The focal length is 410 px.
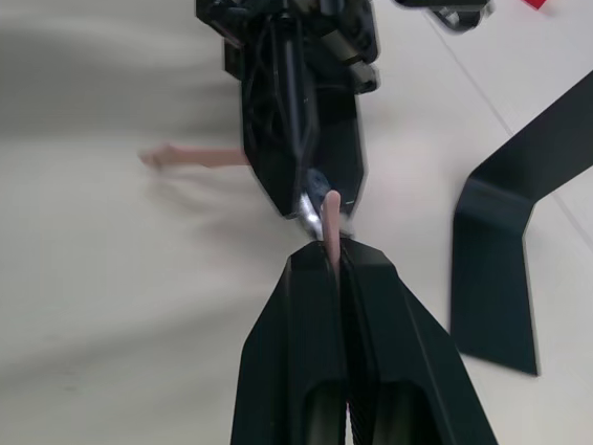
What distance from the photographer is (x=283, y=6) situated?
145 mm

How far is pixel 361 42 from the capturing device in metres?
0.171

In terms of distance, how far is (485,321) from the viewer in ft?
0.754

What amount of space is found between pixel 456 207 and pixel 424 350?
22.6 centimetres

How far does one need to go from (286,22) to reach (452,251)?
0.556 ft

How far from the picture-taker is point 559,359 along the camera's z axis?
235 mm

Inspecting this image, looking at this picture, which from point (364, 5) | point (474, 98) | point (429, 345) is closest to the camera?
point (429, 345)

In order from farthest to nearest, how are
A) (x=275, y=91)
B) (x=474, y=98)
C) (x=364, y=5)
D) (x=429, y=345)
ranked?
(x=474, y=98) > (x=364, y=5) > (x=275, y=91) > (x=429, y=345)

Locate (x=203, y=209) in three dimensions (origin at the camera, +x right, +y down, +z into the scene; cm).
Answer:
(-4.9, -0.6, 21.9)

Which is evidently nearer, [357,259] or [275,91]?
[357,259]

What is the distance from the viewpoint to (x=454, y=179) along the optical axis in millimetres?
288

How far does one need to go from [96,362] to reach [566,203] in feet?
1.066

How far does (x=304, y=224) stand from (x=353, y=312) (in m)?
0.074

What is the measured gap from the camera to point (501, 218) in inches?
10.75

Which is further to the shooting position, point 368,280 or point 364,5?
point 364,5

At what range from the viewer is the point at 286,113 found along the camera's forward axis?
13.5 centimetres

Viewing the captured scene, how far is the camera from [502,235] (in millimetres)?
269

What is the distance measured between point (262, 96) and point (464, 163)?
0.675 ft

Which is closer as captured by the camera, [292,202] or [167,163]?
[292,202]

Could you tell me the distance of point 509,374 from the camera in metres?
0.221

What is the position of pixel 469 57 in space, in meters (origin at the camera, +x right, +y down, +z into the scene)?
(0.160, -0.153, 0.379)

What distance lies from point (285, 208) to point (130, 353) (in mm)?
95

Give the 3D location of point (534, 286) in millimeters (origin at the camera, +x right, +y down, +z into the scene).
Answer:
(148, 40, 259)
